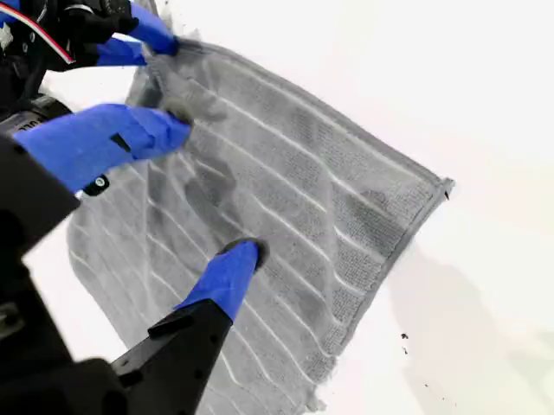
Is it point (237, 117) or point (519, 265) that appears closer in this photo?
point (519, 265)

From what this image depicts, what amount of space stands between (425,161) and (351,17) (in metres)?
0.091

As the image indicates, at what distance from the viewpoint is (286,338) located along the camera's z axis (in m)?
0.269

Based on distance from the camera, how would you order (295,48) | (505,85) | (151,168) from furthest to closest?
1. (151,168)
2. (295,48)
3. (505,85)

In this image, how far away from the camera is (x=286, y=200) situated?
0.259 m

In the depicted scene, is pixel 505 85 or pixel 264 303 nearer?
pixel 505 85

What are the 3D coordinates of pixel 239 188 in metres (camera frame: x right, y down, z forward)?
(-0.030, -0.014, 0.283)

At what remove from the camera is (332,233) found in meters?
0.241

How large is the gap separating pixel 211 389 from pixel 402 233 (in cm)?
20.7

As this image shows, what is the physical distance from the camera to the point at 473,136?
19.0 centimetres

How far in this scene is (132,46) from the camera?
30.7cm

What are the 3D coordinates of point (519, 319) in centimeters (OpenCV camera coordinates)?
(11.5, 5.4, 18.8)

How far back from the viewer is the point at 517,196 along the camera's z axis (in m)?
0.182

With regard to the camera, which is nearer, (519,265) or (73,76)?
(519,265)

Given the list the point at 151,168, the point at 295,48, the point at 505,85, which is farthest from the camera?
the point at 151,168

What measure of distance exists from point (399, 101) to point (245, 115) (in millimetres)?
110

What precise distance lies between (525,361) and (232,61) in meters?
0.250

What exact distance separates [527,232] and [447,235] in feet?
0.114

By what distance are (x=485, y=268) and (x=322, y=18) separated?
6.49 inches

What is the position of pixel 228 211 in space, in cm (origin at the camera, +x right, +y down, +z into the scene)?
(-3.8, 0.3, 29.1)

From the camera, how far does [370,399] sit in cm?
23.7

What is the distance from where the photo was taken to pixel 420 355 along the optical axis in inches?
8.57

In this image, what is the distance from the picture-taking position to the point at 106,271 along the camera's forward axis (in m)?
0.405
